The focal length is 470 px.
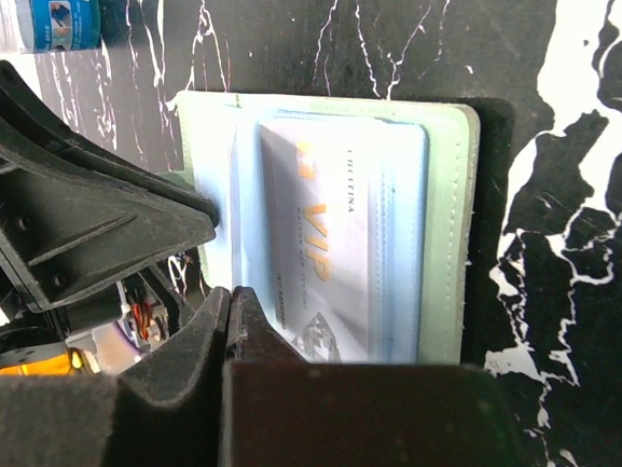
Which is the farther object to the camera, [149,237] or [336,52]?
[149,237]

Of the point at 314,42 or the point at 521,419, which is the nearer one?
the point at 521,419

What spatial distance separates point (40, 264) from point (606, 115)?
0.629ft

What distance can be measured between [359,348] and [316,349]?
2.6 centimetres

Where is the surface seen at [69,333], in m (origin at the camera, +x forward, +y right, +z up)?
(0.351, -0.193, -0.080)

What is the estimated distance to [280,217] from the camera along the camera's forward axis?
171 millimetres

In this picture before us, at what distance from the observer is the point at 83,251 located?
0.625 ft

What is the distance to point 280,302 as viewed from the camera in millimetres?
189

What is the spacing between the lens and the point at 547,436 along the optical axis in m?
0.120

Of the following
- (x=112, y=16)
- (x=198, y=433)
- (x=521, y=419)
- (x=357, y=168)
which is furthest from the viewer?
(x=112, y=16)

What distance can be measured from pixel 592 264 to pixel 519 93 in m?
0.038

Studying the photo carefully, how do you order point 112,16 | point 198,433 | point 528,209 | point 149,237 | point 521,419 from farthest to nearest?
point 112,16 → point 149,237 → point 528,209 → point 198,433 → point 521,419

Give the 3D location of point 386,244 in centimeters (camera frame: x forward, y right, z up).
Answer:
(13.2, 2.0, -0.3)

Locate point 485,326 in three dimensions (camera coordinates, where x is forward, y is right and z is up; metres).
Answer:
(0.126, 0.044, -0.024)

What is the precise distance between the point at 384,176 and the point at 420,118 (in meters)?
0.017

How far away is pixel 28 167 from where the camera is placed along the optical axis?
166mm

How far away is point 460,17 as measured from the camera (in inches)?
4.33

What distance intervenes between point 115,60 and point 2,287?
17.4 centimetres

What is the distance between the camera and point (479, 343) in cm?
12.8

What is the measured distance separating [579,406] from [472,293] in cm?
3.3

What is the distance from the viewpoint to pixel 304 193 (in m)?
0.154

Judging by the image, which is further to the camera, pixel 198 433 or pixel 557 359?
pixel 557 359

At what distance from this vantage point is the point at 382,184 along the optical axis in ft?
0.415
